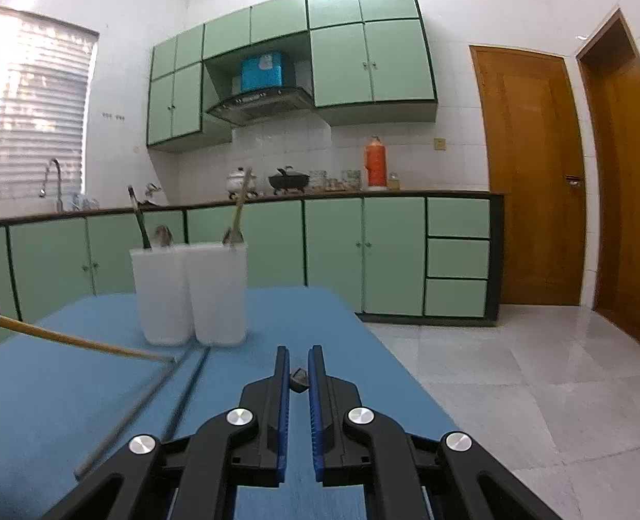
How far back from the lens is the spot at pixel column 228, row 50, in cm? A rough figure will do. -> 200 centimetres
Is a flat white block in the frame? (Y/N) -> N
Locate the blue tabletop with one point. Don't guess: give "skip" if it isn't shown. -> column 39, row 386
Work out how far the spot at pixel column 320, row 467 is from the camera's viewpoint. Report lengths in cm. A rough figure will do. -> 6 centimetres
